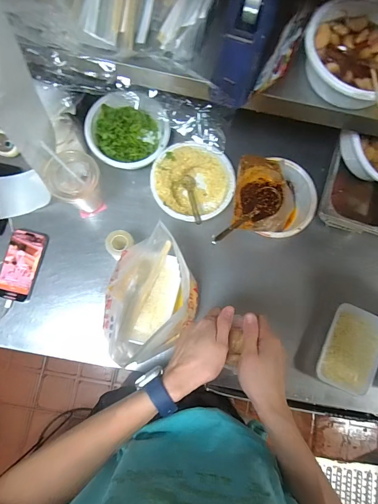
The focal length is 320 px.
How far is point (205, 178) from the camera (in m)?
0.663
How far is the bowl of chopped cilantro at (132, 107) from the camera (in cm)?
69.6
